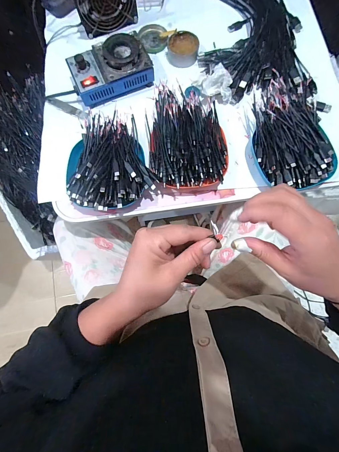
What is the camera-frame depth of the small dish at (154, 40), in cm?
49.5
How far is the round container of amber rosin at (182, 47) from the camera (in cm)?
47.5
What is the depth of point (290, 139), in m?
0.38
